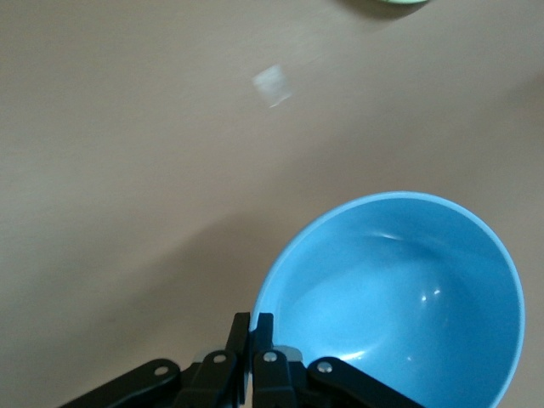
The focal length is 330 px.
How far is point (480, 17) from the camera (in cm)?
34.2
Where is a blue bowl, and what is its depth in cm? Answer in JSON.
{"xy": [397, 285], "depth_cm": 17.7}
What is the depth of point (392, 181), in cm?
34.6
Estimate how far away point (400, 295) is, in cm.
17.7
